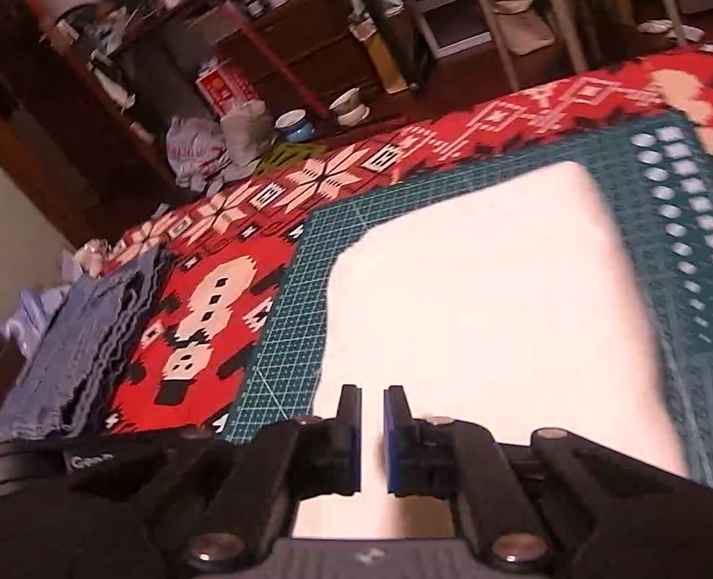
> In terms of distance to the camera, which is greater: the point at (66,199) or the point at (62,306)?
point at (66,199)
> What's the z-distance of the point at (335,171) from the camera? (in m)
0.47
> In this picture, how far from the camera is the point at (201,161)? (in m)
2.12
> Next: depth of the point at (191,111) minus depth of the point at (342,33). (in m)
0.65
> How far back from the lens is the point at (429,54)? (in m)
1.84
